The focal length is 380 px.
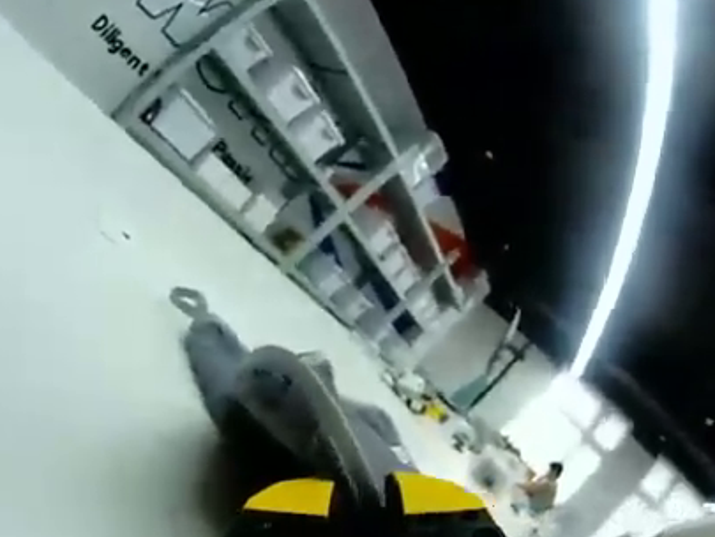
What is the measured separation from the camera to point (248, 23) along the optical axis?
5.605ft

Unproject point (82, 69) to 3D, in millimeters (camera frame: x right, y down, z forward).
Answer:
(-1670, -1281, 1599)

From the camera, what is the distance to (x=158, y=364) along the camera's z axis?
0.194 metres

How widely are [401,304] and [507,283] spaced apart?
94.58 inches

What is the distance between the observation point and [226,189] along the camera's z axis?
2379 millimetres

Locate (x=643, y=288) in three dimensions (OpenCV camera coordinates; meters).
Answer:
(2.781, 0.116, 2.877)

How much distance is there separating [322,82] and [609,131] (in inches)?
82.99

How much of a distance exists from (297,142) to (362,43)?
50.50 inches

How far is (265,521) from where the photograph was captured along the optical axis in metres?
0.074

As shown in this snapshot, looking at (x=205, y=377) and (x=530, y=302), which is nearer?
(x=205, y=377)

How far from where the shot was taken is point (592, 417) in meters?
4.871

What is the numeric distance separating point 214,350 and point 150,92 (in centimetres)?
185.3

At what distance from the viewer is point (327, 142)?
2.305m

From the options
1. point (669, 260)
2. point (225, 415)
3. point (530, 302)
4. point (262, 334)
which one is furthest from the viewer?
point (530, 302)

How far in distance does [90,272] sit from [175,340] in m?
0.077

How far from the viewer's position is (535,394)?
5.527 metres

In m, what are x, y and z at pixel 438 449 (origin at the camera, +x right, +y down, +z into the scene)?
(0.211, 0.460, 0.868)

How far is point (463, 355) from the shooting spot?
5949mm

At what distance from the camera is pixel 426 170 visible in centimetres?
307.8

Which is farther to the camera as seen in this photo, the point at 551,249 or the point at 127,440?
the point at 551,249

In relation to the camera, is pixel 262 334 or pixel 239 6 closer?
pixel 262 334

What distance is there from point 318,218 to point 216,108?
1.422 m

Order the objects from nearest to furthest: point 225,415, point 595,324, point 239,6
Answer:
point 225,415 < point 239,6 < point 595,324
